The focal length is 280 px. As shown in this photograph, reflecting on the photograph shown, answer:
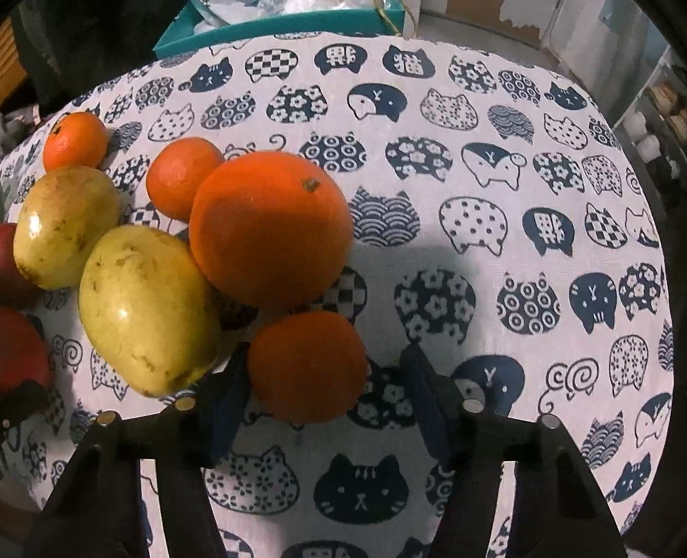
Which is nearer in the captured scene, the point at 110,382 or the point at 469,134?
the point at 110,382

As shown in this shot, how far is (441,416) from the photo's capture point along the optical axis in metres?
0.072

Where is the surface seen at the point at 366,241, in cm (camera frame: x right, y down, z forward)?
(1.1, -1.8, 13.9)

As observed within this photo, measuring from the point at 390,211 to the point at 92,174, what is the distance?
0.175 meters

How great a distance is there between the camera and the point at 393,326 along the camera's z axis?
12.7cm

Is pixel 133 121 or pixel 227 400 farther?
pixel 133 121

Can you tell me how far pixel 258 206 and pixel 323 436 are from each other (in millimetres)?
96

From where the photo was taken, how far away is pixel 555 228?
135 mm

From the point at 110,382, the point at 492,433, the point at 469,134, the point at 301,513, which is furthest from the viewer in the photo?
the point at 469,134

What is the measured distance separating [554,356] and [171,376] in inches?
6.76

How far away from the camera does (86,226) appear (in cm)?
10.4

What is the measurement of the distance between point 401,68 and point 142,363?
226mm

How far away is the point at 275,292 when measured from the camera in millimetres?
97

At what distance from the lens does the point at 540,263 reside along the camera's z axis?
13.1 cm

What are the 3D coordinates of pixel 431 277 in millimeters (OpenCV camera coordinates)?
(42, -1, 134)

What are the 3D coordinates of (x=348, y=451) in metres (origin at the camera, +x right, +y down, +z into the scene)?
(0.003, 0.075, 0.107)

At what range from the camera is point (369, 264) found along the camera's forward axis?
0.136m

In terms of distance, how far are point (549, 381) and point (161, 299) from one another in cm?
17.4

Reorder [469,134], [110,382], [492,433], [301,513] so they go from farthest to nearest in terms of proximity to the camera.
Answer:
1. [469,134]
2. [110,382]
3. [301,513]
4. [492,433]

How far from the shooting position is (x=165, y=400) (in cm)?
11.1

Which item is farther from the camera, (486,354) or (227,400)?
(486,354)

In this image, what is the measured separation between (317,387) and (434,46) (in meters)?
0.244

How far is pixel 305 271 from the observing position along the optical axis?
0.095m
